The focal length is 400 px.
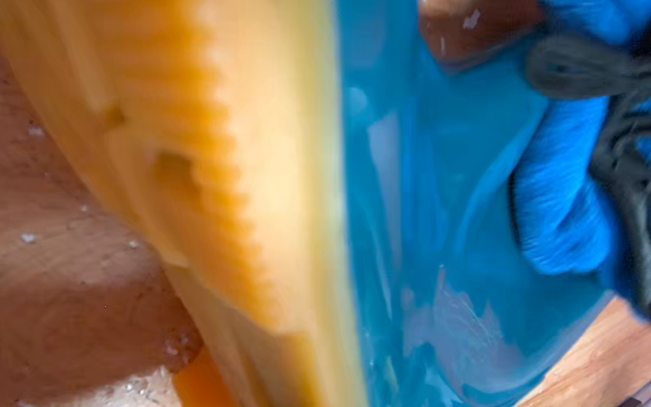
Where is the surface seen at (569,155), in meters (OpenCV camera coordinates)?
(0.090, -0.015, 0.159)

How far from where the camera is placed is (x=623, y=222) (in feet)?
0.603

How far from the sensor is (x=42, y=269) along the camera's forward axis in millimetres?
91

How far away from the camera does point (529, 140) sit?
0.160 m

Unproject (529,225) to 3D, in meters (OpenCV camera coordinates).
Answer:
(0.083, 0.010, 0.170)

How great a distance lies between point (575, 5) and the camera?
135 millimetres

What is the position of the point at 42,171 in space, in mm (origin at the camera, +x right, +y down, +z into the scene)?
(-65, -7, 89)

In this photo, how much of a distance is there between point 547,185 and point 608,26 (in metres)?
0.052

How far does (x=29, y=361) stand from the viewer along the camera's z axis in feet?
0.297

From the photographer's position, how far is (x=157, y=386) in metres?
0.111

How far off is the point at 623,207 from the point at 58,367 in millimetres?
216

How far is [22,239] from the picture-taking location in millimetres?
88

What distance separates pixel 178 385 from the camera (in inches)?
4.44

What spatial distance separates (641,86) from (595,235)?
6.3cm

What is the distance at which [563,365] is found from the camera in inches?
11.72

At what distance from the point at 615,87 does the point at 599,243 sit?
0.231 ft
